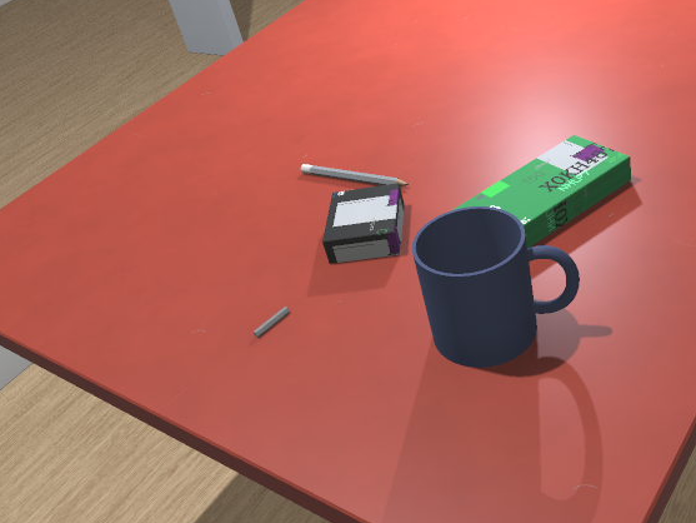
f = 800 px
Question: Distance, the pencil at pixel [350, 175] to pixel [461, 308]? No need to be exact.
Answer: around 34 centimeters

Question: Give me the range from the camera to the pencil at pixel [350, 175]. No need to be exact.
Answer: around 90 centimeters

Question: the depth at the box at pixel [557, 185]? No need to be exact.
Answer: around 75 centimeters

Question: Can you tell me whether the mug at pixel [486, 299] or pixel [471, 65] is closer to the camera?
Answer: the mug at pixel [486, 299]

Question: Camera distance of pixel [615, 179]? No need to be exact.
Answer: around 76 centimeters

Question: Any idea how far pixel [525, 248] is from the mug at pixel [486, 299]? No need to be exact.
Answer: around 5 centimeters

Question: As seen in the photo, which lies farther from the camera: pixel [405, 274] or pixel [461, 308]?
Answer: pixel [405, 274]

